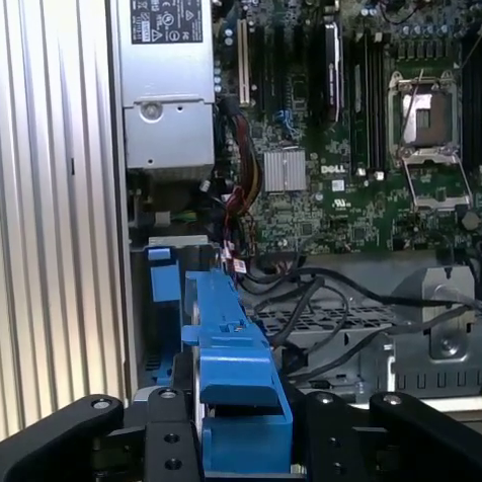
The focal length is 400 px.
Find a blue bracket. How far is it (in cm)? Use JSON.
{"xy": [248, 439], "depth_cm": 10.2}
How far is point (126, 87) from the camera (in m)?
0.289
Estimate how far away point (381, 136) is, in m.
0.438
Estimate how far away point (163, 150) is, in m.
0.293
